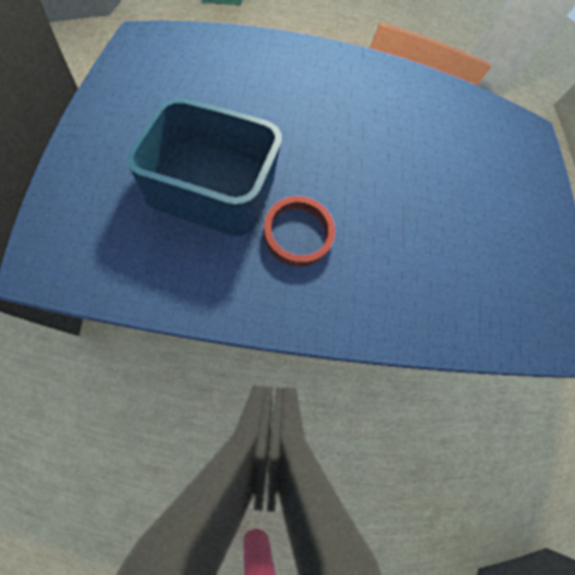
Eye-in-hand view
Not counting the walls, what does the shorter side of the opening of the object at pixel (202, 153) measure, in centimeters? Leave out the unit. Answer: 11.1
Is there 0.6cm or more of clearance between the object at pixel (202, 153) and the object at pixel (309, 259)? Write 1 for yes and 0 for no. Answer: 1
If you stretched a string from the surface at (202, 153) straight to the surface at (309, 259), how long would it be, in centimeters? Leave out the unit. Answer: 22.3
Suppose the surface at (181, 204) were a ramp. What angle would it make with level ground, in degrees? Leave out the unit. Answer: 90
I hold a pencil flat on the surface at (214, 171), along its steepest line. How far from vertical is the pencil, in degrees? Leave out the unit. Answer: 90
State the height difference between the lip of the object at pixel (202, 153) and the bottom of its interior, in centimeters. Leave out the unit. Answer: 8.6
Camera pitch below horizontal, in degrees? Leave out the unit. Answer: 74
